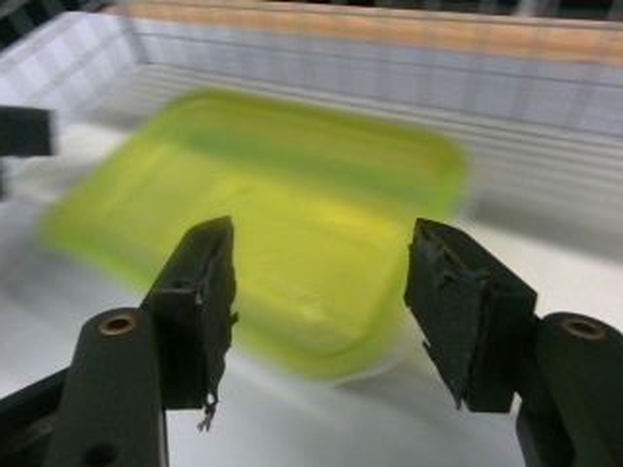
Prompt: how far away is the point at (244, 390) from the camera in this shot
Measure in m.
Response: 0.181 m

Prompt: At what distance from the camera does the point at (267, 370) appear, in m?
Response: 0.185 m

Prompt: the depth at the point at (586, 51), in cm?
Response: 28.4 cm

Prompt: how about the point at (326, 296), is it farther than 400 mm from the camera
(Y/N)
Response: N

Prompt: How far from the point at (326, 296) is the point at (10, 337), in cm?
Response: 16.9 cm

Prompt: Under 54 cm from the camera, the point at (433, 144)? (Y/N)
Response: Y

